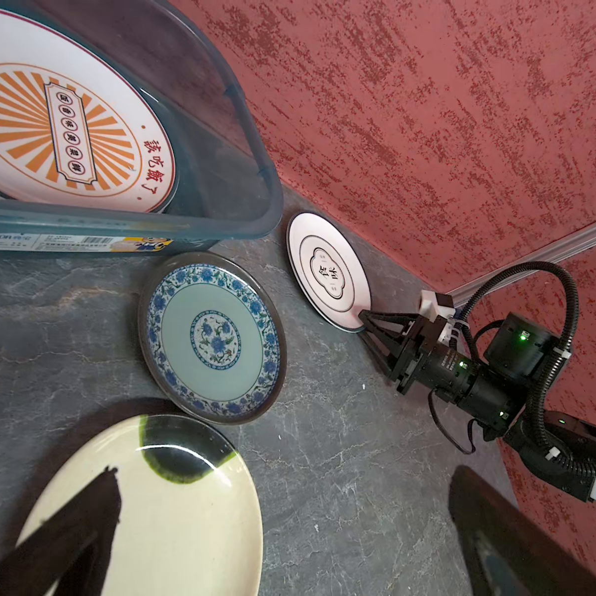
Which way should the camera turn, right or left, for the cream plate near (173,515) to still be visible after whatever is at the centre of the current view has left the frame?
left
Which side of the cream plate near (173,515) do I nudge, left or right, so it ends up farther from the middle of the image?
right
